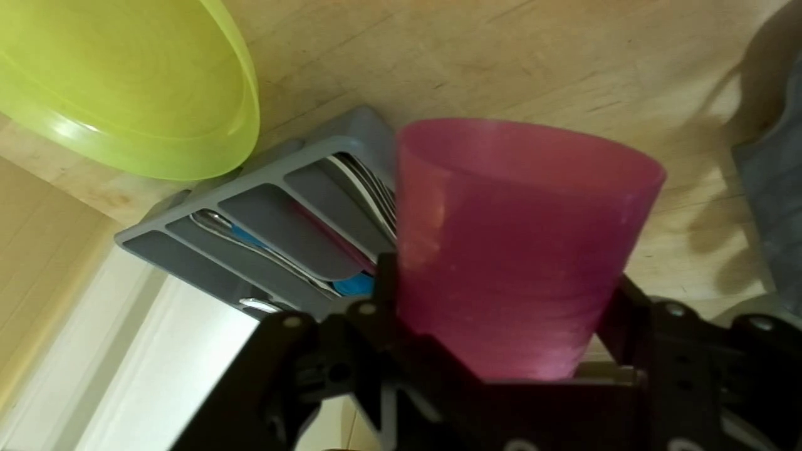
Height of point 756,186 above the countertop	2.0 cm
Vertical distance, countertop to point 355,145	4.2 cm
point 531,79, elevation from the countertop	0.0 cm
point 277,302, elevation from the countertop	4.3 cm
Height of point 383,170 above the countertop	4.2 cm
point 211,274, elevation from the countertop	3.4 cm
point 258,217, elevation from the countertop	3.5 cm
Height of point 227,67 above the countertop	0.0 cm
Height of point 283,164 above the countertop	4.2 cm
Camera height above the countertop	18.7 cm
